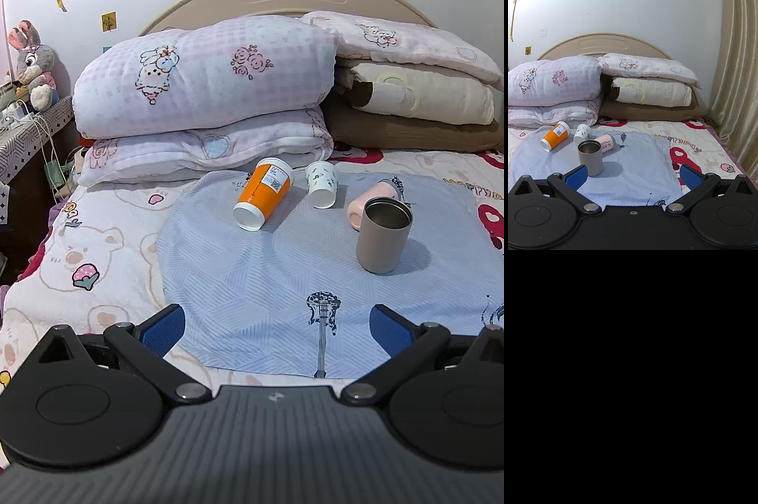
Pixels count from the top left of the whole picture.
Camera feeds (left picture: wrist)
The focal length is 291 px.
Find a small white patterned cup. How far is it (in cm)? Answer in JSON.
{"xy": [322, 183], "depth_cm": 55.3}
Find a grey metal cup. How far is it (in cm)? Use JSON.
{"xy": [384, 234], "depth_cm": 39.5}
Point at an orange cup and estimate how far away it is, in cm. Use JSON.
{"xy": [265, 192], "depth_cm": 52.6}
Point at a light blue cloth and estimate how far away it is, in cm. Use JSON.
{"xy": [255, 279], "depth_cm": 46.0}
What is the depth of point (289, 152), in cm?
66.2
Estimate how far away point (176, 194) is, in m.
0.667
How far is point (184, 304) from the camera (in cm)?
42.3
